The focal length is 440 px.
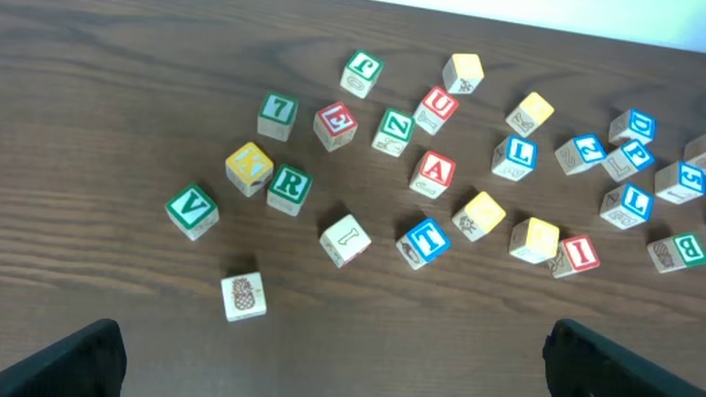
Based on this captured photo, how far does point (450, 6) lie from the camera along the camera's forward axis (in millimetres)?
528

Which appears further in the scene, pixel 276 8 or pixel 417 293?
pixel 276 8

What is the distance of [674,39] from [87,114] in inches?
27.72

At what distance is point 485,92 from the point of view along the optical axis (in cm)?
49.5

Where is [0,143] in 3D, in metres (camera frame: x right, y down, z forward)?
(-0.304, -0.047, 0.360)

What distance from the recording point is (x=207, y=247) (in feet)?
1.202

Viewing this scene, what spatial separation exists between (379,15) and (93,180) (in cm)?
35.0

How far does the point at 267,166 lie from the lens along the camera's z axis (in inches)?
14.67

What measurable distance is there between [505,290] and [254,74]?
32.1 cm

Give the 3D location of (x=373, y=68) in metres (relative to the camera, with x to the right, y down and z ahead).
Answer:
(0.020, -0.129, 0.435)

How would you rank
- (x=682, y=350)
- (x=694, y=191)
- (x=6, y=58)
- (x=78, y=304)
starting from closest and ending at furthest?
1. (x=78, y=304)
2. (x=6, y=58)
3. (x=682, y=350)
4. (x=694, y=191)

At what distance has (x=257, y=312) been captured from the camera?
1.089 feet

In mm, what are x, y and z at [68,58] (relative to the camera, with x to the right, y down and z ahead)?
(-273, -134, 402)

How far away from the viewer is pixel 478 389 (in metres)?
0.374

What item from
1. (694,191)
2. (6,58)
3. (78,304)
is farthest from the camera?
(694,191)

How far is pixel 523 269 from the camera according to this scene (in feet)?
1.392

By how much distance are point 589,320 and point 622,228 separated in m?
0.112

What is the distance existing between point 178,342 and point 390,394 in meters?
0.174

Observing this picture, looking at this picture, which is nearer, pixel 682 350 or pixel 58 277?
pixel 58 277

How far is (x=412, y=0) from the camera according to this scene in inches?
20.39

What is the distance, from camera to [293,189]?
37.1 centimetres

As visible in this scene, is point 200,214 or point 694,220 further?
point 694,220

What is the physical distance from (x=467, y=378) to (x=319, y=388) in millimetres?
126
